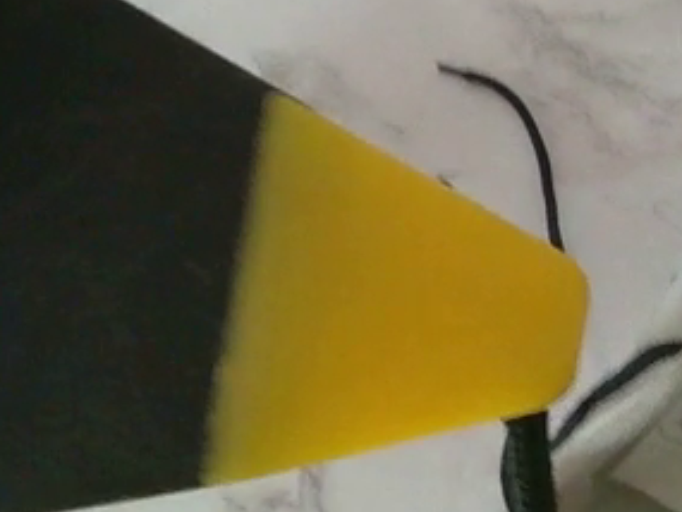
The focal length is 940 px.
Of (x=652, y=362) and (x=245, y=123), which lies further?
(x=652, y=362)

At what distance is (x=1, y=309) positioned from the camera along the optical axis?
0.090 metres

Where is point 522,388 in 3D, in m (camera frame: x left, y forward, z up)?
(-0.018, 0.094, -0.013)

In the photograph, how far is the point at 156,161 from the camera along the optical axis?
86 mm

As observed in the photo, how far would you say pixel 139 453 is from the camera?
8.6 centimetres

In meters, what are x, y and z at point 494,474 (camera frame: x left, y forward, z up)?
(-0.047, 0.289, -0.067)

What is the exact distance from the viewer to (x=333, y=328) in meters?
0.084

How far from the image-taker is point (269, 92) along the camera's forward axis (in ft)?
0.274

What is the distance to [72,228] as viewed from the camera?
0.289 feet

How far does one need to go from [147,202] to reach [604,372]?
230 millimetres

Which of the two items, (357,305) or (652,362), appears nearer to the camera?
(357,305)

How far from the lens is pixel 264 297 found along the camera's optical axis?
8.4cm

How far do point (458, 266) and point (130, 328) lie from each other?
31 millimetres

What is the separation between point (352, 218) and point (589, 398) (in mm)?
148

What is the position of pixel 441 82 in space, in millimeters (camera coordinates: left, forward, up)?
(-44, 407, 76)

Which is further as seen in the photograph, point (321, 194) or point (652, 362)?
point (652, 362)

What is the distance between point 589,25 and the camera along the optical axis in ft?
1.256

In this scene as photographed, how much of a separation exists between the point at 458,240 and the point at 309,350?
18 millimetres

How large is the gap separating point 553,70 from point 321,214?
315 mm

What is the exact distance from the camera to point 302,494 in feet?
1.048
